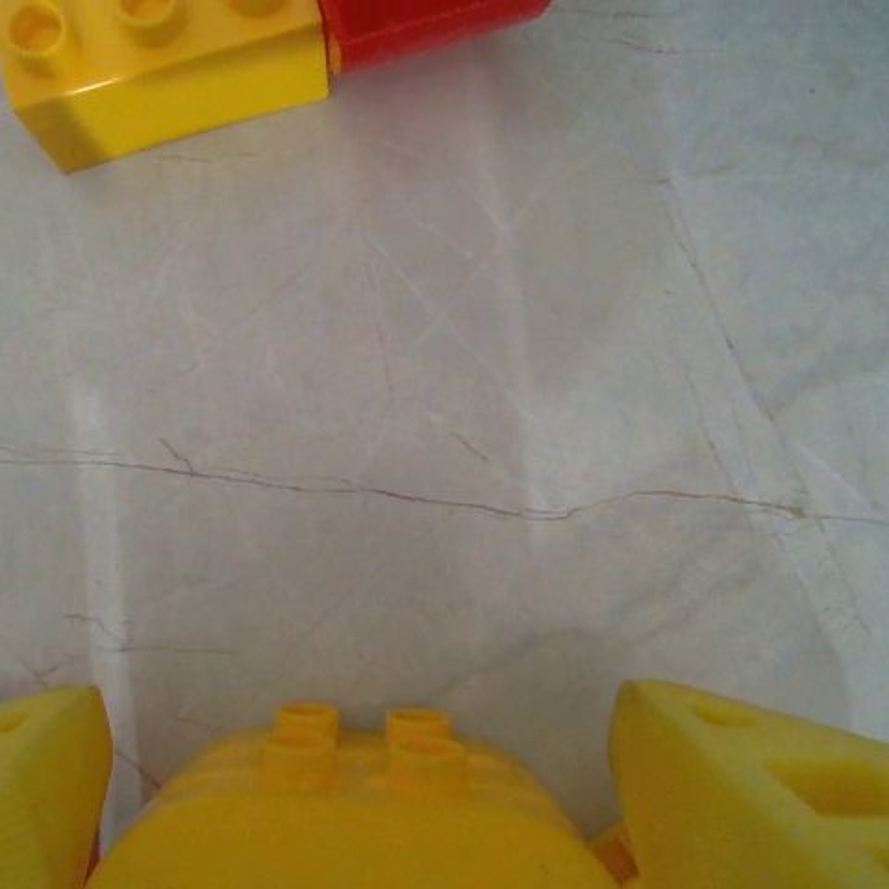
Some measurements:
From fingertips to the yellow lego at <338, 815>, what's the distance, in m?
0.022
